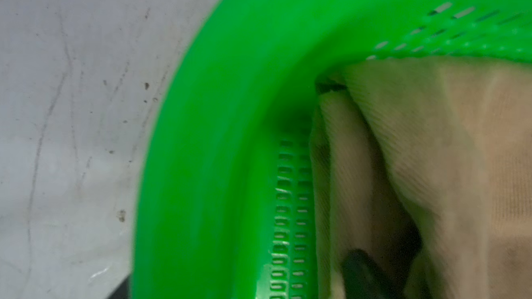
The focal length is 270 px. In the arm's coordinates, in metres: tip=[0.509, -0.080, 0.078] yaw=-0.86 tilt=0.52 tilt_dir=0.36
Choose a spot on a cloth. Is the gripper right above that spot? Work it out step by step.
Cloth: pixel (496, 159)
Spot straight below the gripper: (245, 212)
Gap right in the picture ≈ 0.092 m
Gap up in the picture ≈ 0.032 m
Picture right, in the arm's axes = (cos(yaw), sin(yaw)) = (cos(-0.86), sin(-0.86)) = (0.652, -0.758)
Picture up, in the arm's axes = (-sin(yaw), cos(yaw)) = (0.758, 0.652)
Move = gap right * picture right + gap up * picture up = 0.092 * (0.652, -0.758) + 0.032 * (0.758, 0.652) = (0.084, -0.049) m
Target = tip + move = (0.509, -0.080) + (0.084, -0.049) = (0.593, -0.129) m
Distance to move = sqrt(0.084^2 + (-0.049)^2) = 0.097 m
Lined up (within 0.02 m)? 0.097 >= 0.02, so no
